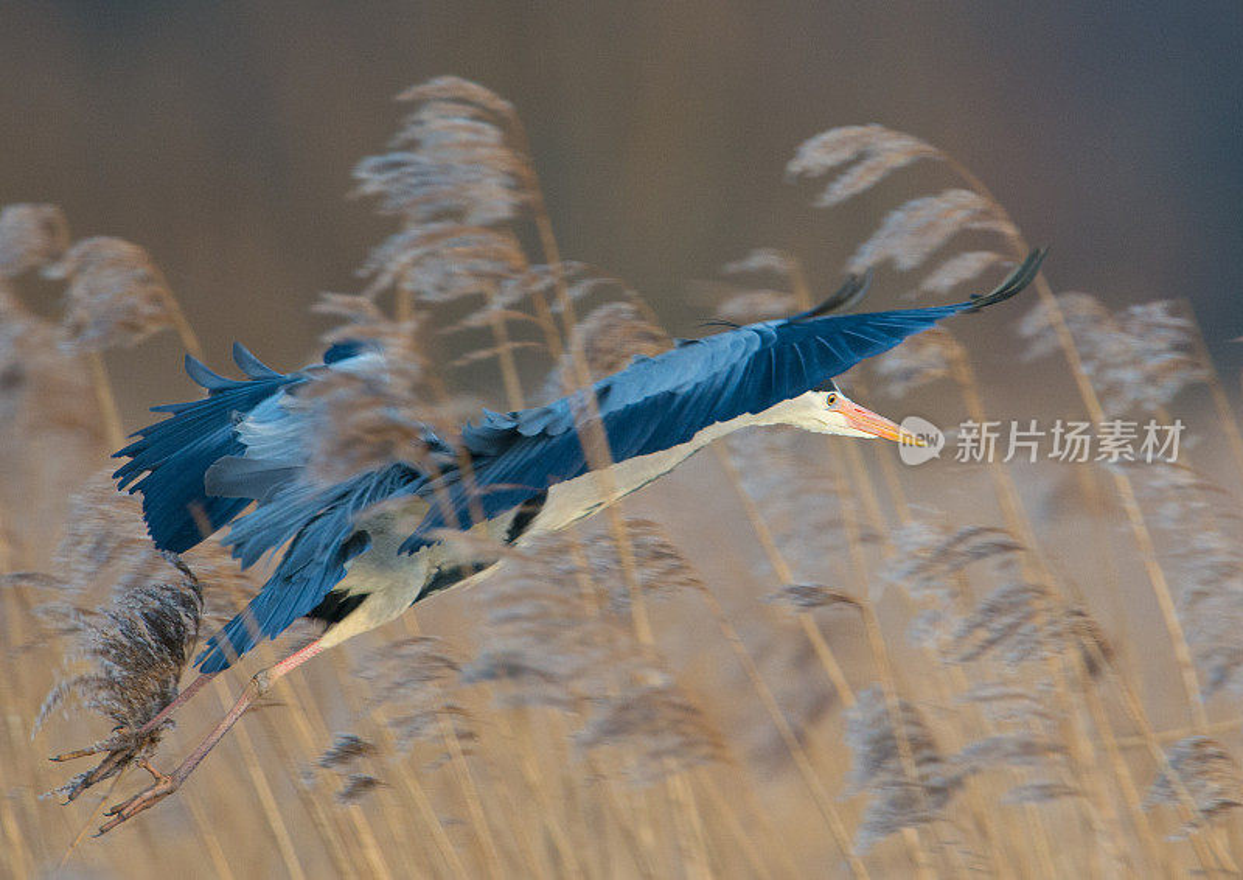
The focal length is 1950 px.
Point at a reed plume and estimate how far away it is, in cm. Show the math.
Pixel: (129, 669)
Endpoints: (70, 799), (179, 563)
Apparent size = sqrt((179 - 70)**2 + (799 - 563)**2) = 260 px
Actual size ~ 34.1 cm
Depth = focal length * actual size / apparent size = 1950 * 34.1 / 260 = 255.8 cm
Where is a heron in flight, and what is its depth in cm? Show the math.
Pixel: (497, 492)
Endpoints: (62, 756), (1034, 274)
Apparent size = sqrt((1034 - 62)**2 + (756 - 274)**2) = 1085 px
Actual size ~ 142.8 cm
Depth = focal length * actual size / apparent size = 1950 * 142.8 / 1085 = 256.6 cm
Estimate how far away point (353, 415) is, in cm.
225.3
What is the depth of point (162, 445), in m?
2.892
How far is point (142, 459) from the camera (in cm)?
287.4
